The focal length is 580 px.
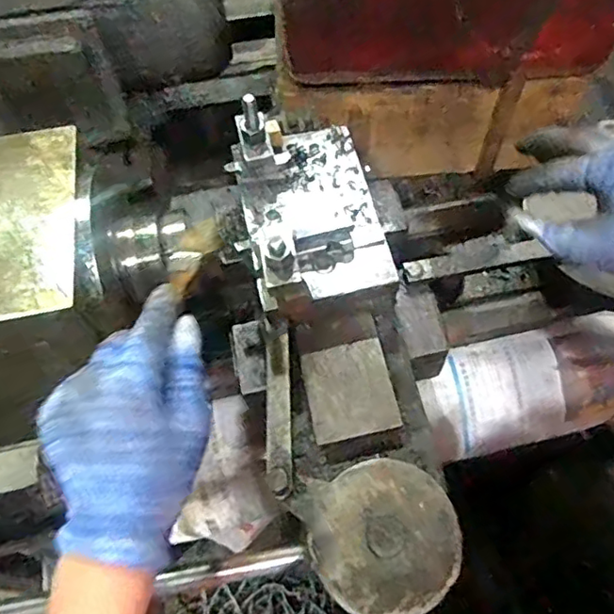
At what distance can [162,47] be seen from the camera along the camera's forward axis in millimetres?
608

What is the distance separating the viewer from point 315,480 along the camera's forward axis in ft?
1.434

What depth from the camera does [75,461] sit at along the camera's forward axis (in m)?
0.299

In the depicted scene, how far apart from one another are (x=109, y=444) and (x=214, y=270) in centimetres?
31.2

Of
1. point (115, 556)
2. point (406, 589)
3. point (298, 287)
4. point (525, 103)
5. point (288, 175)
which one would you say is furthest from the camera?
point (525, 103)

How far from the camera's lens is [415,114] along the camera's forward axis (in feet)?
2.153

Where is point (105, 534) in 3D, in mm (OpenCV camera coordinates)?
(-95, 106, 292)

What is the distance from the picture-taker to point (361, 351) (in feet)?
1.587

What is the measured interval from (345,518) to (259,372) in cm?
14.0

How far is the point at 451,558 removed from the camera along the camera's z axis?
39.9 cm

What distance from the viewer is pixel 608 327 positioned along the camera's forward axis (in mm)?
611

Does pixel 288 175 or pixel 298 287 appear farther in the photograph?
pixel 288 175

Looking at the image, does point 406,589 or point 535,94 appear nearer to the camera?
point 406,589

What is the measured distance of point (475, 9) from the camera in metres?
0.536

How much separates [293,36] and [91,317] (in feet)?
1.172

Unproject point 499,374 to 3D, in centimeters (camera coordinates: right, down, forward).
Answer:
(19.8, 6.8, 59.3)

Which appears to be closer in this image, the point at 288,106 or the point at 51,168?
the point at 51,168

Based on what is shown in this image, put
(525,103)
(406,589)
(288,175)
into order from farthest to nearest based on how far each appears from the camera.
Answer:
(525,103)
(288,175)
(406,589)

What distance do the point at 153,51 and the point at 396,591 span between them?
1.810 ft

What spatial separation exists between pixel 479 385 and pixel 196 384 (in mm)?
362

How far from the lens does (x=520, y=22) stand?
0.542m

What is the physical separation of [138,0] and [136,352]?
0.445 metres

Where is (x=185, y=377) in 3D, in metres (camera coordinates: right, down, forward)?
(-0.064, 0.036, 0.318)
